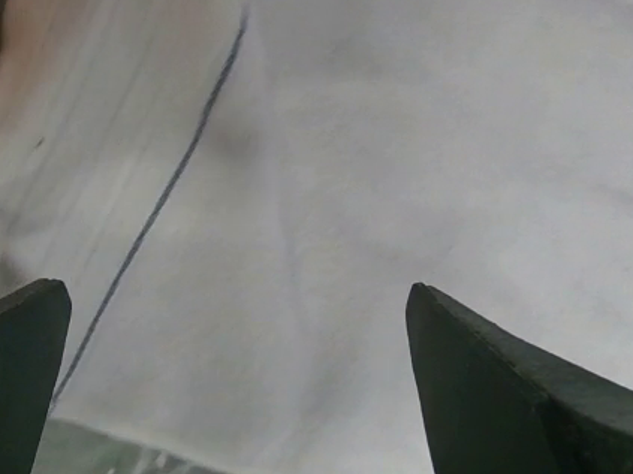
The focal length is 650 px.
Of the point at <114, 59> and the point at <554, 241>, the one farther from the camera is the point at <554, 241>.
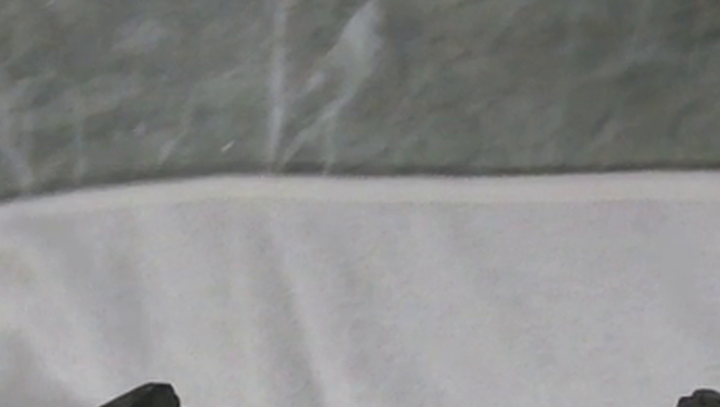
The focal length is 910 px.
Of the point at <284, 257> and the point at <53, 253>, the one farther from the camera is the point at <53, 253>.
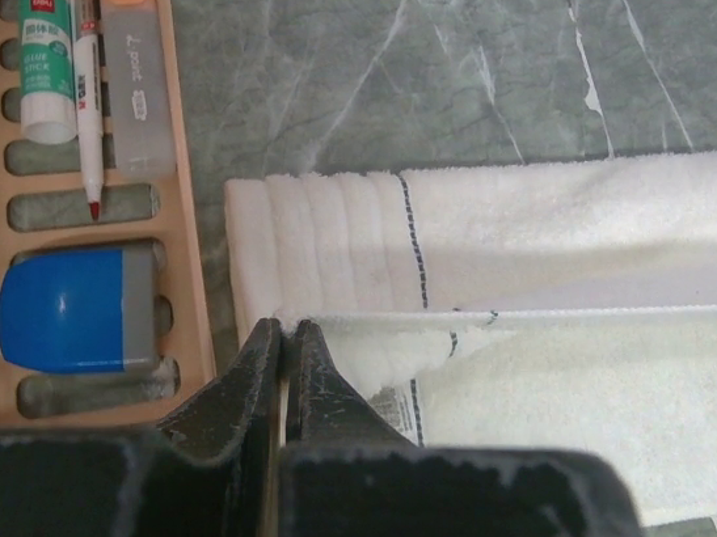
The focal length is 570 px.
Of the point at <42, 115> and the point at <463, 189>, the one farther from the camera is the point at <463, 189>.
